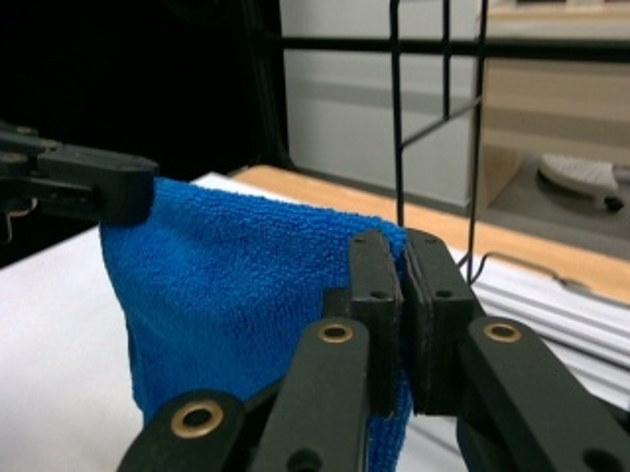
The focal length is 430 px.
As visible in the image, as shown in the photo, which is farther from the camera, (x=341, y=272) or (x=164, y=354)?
(x=164, y=354)

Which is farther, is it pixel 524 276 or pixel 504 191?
pixel 504 191

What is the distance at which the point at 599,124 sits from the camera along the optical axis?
3.947 ft

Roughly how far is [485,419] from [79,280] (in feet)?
1.726

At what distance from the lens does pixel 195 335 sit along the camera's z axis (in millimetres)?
177

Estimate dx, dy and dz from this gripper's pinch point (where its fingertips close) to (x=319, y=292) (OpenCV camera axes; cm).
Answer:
(-1.7, 1.3, 3.5)

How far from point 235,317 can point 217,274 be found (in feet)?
0.060

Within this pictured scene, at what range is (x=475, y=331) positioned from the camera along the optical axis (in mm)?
68

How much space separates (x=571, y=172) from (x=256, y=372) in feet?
6.242

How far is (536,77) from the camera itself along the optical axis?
1.264 meters

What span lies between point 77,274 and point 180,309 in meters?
0.404

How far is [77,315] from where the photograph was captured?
1.474ft

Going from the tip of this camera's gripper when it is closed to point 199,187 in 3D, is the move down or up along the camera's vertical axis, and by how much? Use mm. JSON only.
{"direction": "up", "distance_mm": 26}

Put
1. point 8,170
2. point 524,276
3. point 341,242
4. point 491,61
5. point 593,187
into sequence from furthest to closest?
1. point 593,187
2. point 491,61
3. point 524,276
4. point 8,170
5. point 341,242

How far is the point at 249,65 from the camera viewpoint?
1.543m

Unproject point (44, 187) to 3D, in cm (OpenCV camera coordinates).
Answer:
(-10.2, -1.8, 17.1)

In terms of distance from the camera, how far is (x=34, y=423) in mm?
342

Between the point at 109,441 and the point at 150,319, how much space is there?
18.6 centimetres

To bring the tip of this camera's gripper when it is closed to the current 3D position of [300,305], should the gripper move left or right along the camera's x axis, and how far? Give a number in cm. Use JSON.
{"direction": "left", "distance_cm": 2.4}

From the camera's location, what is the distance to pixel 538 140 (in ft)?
4.448

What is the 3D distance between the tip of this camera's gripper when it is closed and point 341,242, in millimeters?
24

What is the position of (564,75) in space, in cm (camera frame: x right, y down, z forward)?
(74.3, -48.0, 120.7)

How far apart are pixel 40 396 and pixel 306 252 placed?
0.332 m

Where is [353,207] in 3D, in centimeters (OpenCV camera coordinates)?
(5.6, -4.1, 60.7)

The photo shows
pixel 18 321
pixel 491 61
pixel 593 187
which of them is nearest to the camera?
pixel 18 321

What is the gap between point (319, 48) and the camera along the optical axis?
1346mm
